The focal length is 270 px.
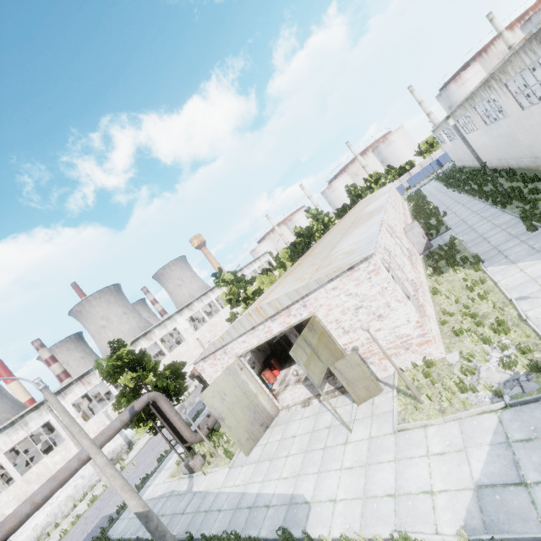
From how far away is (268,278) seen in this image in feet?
113

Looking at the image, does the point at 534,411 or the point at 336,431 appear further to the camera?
the point at 336,431

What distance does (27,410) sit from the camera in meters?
25.6

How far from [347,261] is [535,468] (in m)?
7.46

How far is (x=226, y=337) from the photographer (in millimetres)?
14594

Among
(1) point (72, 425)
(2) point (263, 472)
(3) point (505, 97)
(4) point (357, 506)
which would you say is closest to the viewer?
(4) point (357, 506)

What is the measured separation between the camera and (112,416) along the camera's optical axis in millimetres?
30359

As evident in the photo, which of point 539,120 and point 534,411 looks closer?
point 534,411

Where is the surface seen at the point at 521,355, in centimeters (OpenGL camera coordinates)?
(781, -265, -843)

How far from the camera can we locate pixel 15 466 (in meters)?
40.1

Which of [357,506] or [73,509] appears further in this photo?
[73,509]

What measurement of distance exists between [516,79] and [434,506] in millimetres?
40651

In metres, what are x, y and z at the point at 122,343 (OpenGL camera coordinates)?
(-9.75, -4.83, -17.88)

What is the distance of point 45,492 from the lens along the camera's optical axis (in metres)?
11.2

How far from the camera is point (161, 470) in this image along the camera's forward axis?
63.6ft

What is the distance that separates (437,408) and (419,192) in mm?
51520

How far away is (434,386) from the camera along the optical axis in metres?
9.62

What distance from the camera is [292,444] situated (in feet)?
39.8

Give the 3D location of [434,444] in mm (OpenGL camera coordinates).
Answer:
(4736, -5030, -7832)

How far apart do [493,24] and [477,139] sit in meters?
86.8

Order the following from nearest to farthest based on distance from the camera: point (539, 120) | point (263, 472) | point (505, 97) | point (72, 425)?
point (72, 425) → point (263, 472) → point (539, 120) → point (505, 97)

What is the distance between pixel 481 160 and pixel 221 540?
44.3 metres

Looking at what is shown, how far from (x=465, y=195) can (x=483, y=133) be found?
5881mm
